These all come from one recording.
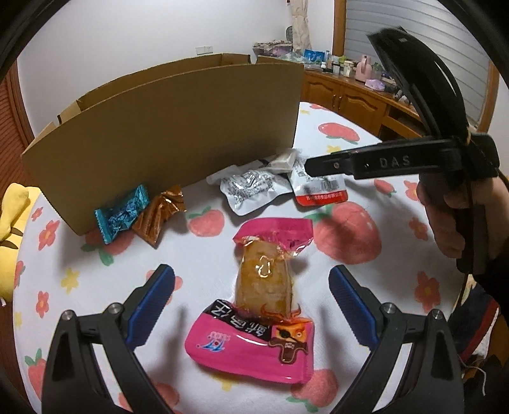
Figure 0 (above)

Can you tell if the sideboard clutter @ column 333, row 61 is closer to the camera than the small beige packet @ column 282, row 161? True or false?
False

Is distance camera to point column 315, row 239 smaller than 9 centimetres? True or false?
False

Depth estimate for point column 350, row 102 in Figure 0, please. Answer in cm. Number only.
108.2

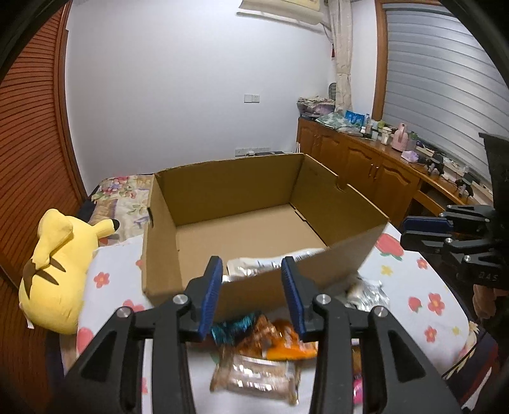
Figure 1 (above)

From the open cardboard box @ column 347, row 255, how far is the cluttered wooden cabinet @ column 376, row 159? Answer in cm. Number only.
138.9

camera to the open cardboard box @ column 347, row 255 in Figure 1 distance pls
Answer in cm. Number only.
21.4

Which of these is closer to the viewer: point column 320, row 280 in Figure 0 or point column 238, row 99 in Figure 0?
point column 320, row 280 in Figure 0

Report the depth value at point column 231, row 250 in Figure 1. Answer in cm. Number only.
33.6

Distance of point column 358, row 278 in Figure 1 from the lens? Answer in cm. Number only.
27.7

